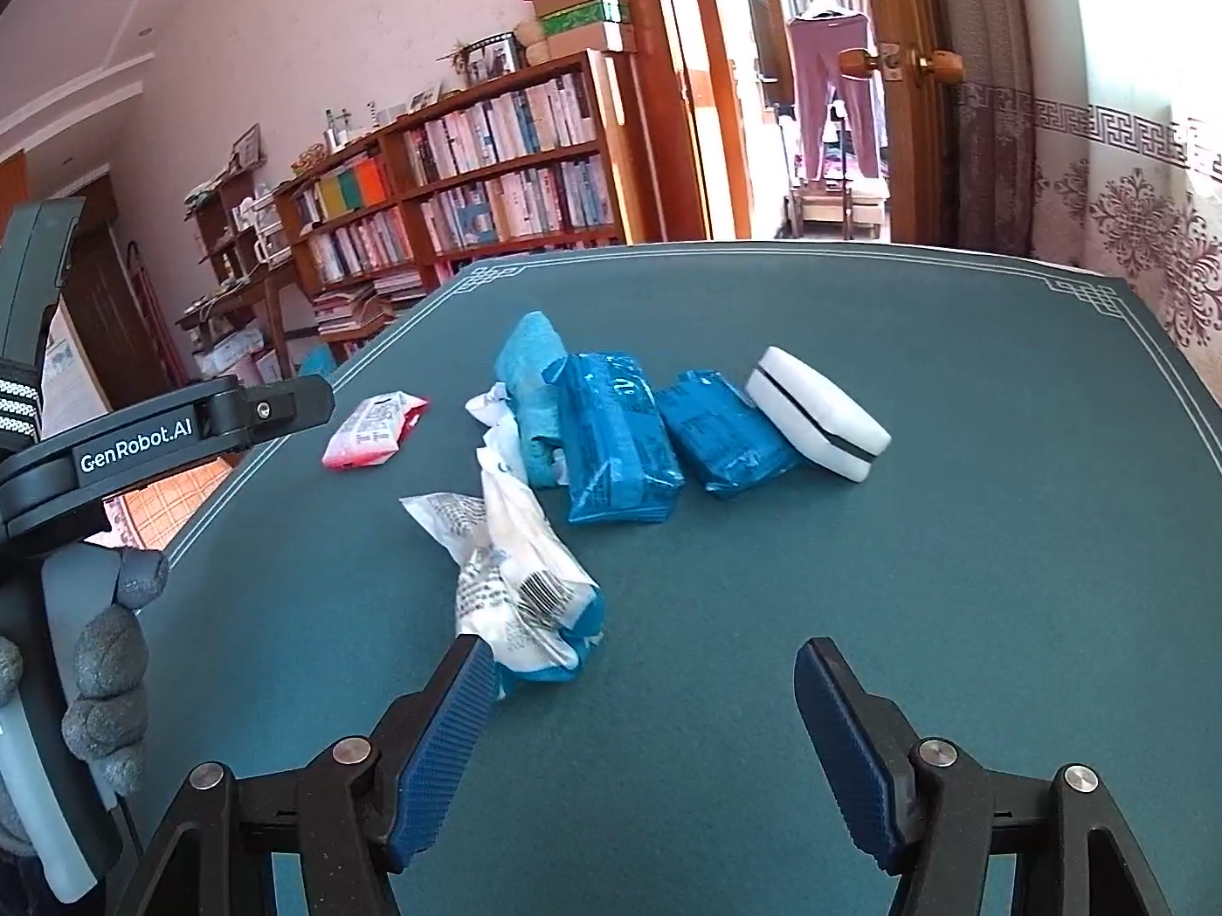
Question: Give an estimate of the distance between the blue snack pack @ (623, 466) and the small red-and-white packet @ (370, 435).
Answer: around 19.0 centimetres

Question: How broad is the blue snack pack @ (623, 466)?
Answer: around 4.7 centimetres

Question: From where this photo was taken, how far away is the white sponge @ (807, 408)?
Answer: around 21.5 centimetres

